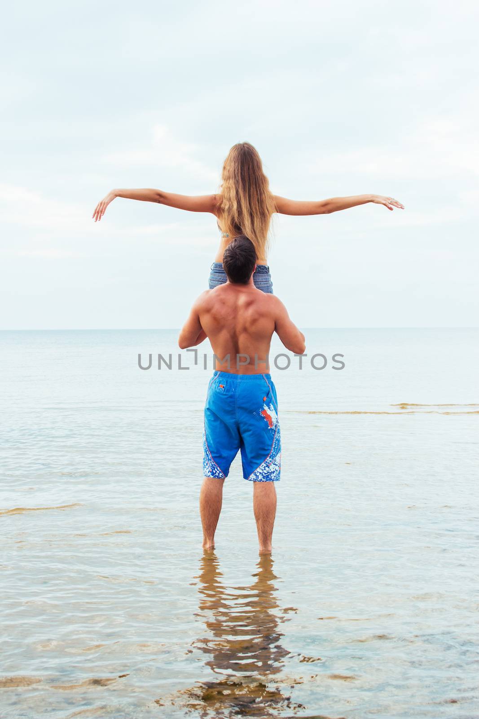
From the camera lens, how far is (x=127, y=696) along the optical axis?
100 inches

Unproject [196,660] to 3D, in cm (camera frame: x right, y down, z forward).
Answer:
(-20, 137, 287)

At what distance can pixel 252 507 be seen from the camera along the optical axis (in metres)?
6.25

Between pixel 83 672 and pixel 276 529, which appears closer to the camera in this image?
pixel 83 672

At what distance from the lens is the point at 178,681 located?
2670 millimetres

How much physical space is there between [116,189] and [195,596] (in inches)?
107

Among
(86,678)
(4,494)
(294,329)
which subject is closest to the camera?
(86,678)

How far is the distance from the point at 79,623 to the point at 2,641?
40 cm

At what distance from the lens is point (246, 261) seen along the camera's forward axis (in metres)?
4.18

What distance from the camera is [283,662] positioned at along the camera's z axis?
2838 mm

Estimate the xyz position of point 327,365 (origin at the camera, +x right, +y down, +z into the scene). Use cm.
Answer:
(665, 42, 4756)

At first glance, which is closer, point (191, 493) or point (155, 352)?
point (191, 493)

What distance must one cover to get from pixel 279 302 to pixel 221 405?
0.81m

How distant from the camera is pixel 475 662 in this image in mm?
2834

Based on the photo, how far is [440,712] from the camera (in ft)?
7.90

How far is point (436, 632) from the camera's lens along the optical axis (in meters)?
3.18

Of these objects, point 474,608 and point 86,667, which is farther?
point 474,608

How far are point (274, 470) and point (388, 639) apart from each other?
60.2 inches

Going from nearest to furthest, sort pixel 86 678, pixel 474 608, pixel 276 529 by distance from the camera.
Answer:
pixel 86 678
pixel 474 608
pixel 276 529

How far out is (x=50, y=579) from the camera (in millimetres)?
4035

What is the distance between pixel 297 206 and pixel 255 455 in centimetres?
183

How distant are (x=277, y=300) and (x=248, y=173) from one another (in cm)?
94

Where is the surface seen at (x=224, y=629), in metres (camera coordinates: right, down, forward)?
(-0.08, 1.38, 3.22)
